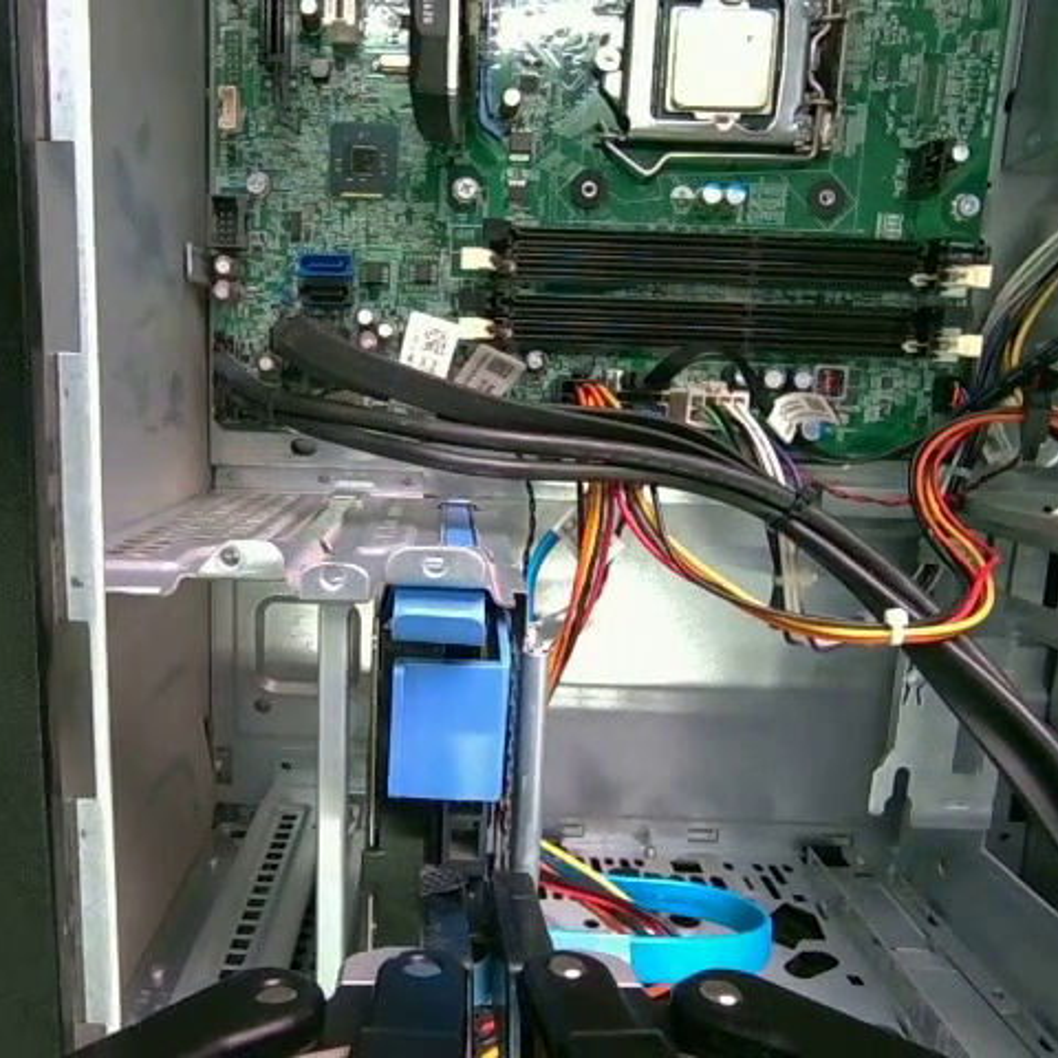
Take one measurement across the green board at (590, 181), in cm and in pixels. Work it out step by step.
Real size ≈ 24.4 cm
Edges: (214, 181), (986, 181)
Size in pixels = 986 − 214 = 772 px
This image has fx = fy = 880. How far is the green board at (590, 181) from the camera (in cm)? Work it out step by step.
Depth = focal length × real size / size in pixels = 880 × 24.4 / 772 = 27.8 cm
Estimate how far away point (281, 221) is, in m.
0.279
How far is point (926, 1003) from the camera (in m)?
0.235
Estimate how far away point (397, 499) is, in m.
0.294
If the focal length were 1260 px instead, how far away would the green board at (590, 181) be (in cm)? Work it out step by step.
Depth = focal length × real size / size in pixels = 1260 × 24.4 / 772 = 39.8 cm
